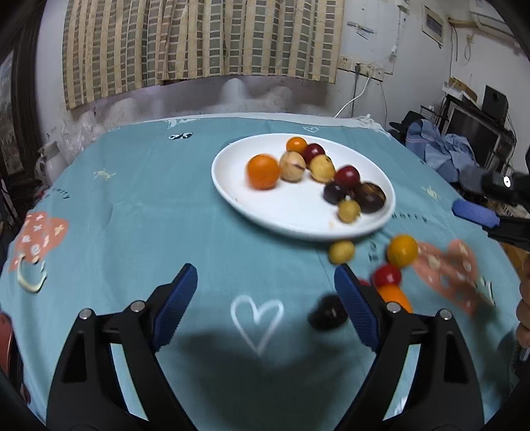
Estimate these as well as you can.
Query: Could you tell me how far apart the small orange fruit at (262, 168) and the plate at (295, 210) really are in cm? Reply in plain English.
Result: Looks like 6.6 centimeters.
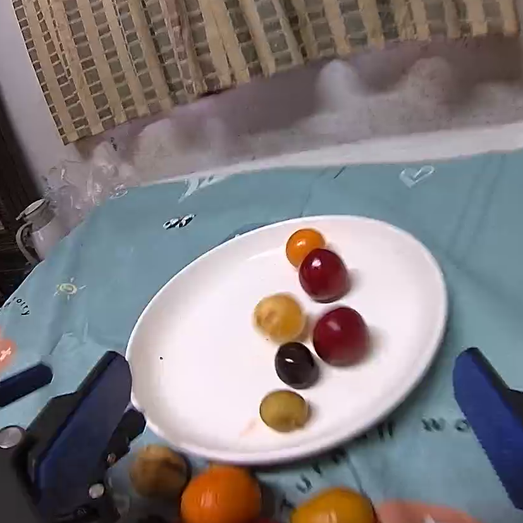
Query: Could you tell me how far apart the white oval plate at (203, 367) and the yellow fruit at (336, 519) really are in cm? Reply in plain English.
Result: Looks like 17.7 centimeters.
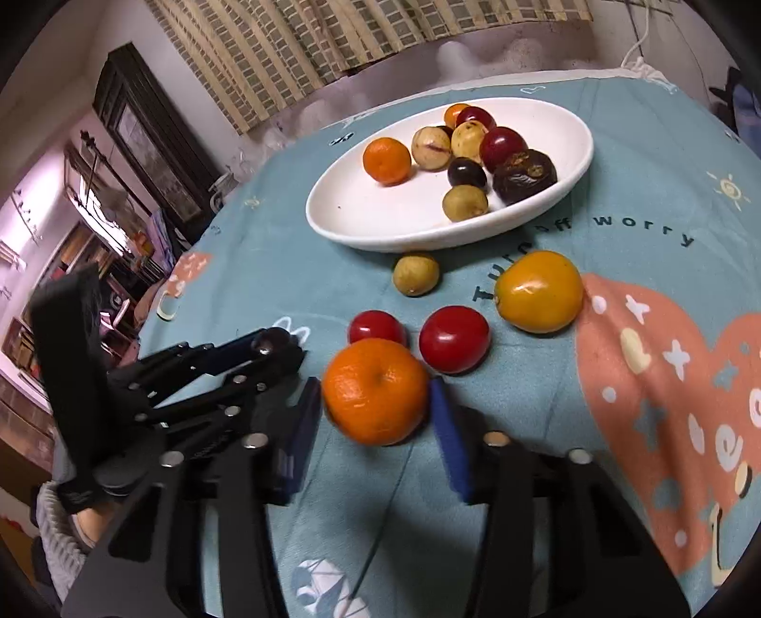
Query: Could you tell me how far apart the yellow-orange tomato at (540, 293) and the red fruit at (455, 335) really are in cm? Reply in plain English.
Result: Looks like 4.0 centimeters.
